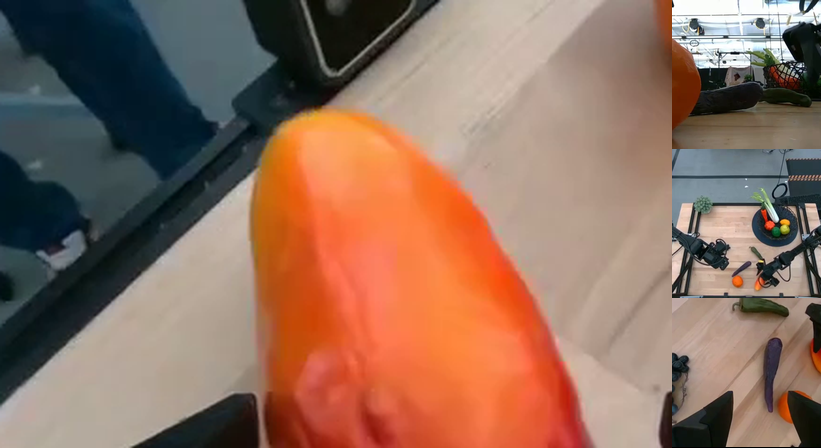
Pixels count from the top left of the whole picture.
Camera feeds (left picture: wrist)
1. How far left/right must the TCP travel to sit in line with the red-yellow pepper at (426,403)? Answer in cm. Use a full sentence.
Compared with the fingertips, the red-yellow pepper at (426,403) sits off to the side by 0.6 cm to the left.
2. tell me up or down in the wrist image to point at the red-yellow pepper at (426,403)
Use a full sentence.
In the wrist camera frame, the gripper points at the red-yellow pepper at (426,403) by going up.
